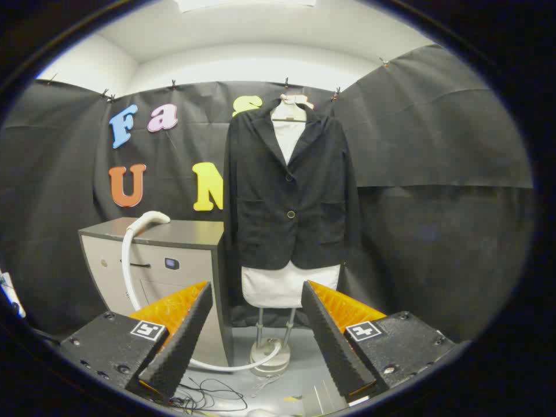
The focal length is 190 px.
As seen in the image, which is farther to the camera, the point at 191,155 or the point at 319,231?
the point at 191,155

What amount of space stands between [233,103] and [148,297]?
4.032ft

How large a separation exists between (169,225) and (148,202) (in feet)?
1.546

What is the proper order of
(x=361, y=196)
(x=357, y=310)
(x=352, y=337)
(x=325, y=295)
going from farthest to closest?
(x=361, y=196)
(x=325, y=295)
(x=357, y=310)
(x=352, y=337)

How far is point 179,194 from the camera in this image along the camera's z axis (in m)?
0.958

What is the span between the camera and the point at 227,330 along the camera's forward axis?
618 millimetres

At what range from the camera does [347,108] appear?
95.1 cm

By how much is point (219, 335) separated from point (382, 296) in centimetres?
77.6

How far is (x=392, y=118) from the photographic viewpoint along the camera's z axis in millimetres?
631

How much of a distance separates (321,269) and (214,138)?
94.6 centimetres

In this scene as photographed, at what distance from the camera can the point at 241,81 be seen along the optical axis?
0.955 meters

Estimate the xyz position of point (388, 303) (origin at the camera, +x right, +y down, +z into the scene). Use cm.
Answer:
(56.3, 52.9, 67.9)

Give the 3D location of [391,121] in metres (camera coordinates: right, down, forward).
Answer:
(0.532, -0.453, 0.644)

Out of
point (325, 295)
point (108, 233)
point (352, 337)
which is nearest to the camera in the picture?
point (352, 337)

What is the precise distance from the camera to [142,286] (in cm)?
42.4

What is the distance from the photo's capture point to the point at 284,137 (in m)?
0.581

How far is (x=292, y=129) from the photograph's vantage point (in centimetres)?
58.4

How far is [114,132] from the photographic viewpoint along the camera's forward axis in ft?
2.511

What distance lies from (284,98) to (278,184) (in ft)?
1.329

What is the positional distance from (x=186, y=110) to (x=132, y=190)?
0.661m

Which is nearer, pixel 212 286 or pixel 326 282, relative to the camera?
pixel 212 286

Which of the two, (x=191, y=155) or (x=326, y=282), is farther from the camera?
(x=191, y=155)

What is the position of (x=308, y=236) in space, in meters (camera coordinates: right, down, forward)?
(0.096, 0.096, 0.564)
